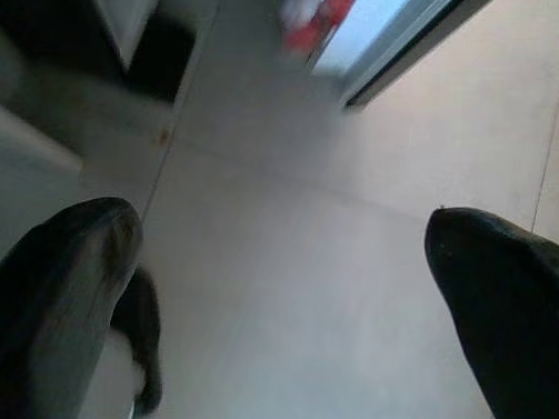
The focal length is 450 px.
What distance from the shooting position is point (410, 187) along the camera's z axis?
0.714 m

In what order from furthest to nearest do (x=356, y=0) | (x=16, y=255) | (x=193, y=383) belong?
(x=193, y=383), (x=356, y=0), (x=16, y=255)

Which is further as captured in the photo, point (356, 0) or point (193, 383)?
point (193, 383)

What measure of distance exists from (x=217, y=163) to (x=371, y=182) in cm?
24.1

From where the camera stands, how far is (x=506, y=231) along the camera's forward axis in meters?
0.080

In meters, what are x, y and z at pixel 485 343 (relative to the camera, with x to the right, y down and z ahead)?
(0.038, 0.025, 0.087)

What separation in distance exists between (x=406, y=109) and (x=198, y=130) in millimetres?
326

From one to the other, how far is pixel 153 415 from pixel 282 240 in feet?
1.033

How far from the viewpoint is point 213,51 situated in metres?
0.673

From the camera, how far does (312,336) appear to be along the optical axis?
68.9 centimetres

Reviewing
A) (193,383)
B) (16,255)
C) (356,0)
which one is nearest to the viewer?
(16,255)

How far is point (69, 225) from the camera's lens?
0.077 metres

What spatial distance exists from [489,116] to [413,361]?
0.405 metres

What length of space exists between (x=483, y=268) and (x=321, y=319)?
62.6cm

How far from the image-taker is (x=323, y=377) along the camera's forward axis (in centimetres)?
68.9

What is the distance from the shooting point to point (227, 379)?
674 millimetres

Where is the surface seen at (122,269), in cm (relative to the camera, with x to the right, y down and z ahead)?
(-3.3, 1.3, 9.5)

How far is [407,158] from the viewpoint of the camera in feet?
2.345

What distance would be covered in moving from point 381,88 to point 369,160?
0.127 m

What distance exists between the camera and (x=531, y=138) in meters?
0.742

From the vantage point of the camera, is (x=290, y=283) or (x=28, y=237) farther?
(x=290, y=283)

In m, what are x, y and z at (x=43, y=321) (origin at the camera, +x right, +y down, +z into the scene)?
(-0.032, 0.015, 0.060)

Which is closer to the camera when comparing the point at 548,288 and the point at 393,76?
the point at 548,288
